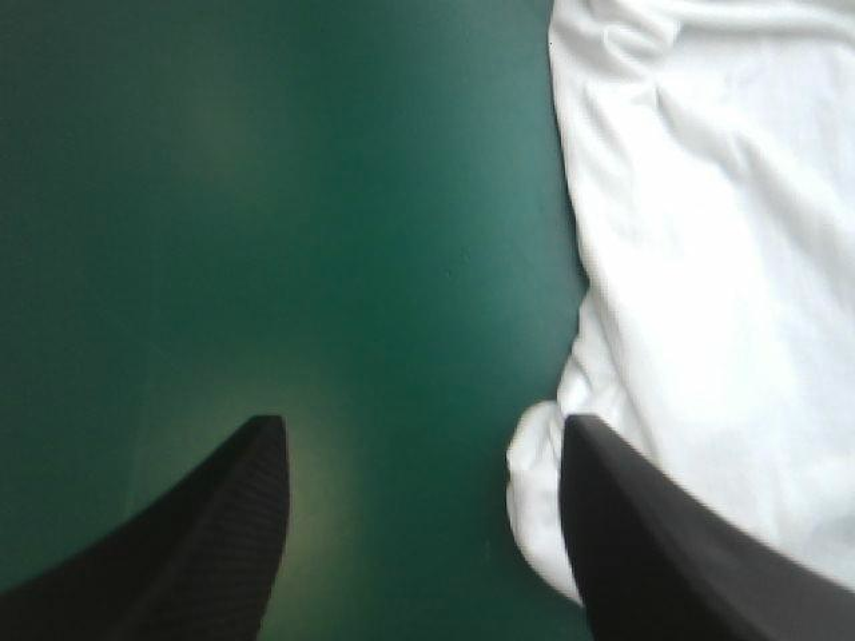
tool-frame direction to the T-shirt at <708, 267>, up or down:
down
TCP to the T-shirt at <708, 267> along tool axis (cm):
19.5
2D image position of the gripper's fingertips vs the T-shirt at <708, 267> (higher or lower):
lower
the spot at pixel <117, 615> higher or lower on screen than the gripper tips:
lower
